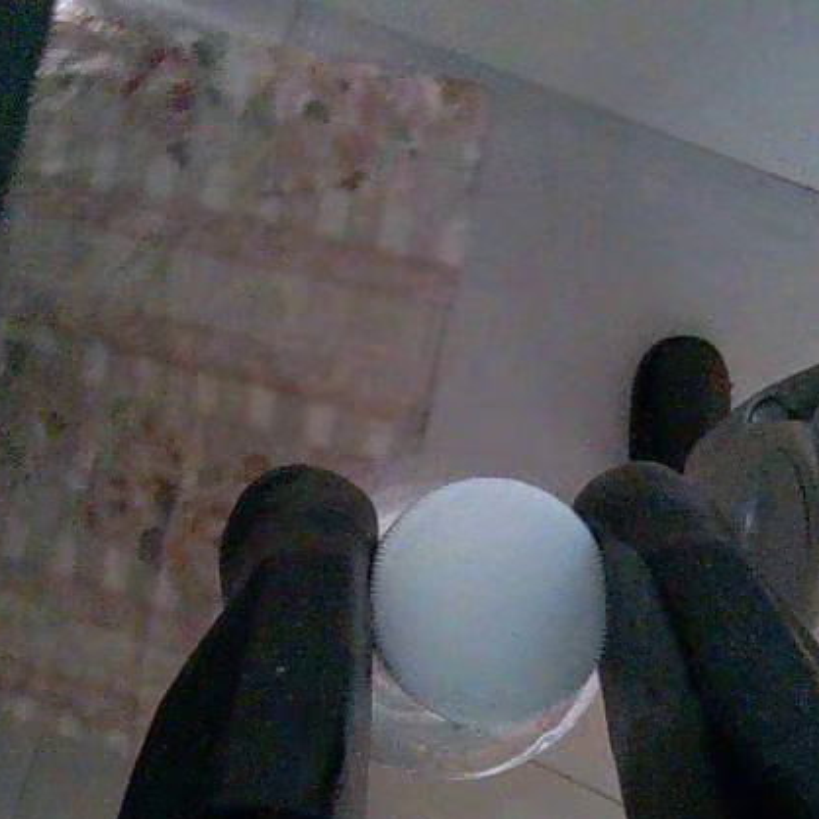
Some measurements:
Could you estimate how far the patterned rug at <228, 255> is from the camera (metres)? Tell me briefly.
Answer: The distance between the lens and the patterned rug at <228, 255> is 0.67 m.
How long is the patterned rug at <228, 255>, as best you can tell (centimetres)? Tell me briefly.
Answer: Measured along its longest side, the patterned rug at <228, 255> is about 64 cm.
